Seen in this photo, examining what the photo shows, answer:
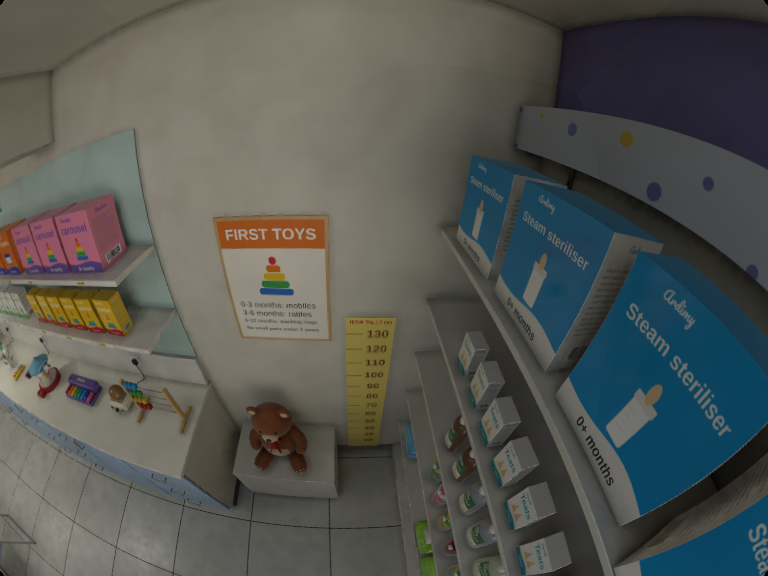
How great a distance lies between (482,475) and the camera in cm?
59.0

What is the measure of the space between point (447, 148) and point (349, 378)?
118.8 centimetres

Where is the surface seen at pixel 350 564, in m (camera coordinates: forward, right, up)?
(1.246, -0.218, -1.803)

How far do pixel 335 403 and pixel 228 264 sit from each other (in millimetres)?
1039

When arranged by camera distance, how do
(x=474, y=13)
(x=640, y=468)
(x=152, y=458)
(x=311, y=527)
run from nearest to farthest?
(x=640, y=468), (x=474, y=13), (x=152, y=458), (x=311, y=527)

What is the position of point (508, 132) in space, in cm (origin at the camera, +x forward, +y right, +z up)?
(84.6, 43.9, 54.9)

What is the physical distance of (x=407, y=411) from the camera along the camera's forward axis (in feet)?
5.71

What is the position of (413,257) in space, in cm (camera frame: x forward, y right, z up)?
(110.6, 11.4, 11.8)

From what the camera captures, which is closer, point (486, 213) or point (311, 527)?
point (486, 213)

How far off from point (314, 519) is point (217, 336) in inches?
56.29

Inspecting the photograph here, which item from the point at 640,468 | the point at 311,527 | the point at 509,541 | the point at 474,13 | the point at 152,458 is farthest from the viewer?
the point at 311,527

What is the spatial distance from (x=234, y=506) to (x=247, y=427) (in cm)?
67.4

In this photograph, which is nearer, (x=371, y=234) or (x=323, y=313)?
(x=371, y=234)

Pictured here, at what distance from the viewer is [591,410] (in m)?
0.33

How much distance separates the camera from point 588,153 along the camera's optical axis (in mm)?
525

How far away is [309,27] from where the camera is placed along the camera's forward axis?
0.60 meters

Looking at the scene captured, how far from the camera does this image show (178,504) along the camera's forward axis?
51.93 inches

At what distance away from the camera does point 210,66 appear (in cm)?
61.8

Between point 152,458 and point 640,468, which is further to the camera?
point 152,458

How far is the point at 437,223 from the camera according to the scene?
103.3cm

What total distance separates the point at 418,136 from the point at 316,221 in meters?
0.46

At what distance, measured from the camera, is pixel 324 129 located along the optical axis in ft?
2.65

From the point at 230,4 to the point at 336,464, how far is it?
250.2cm
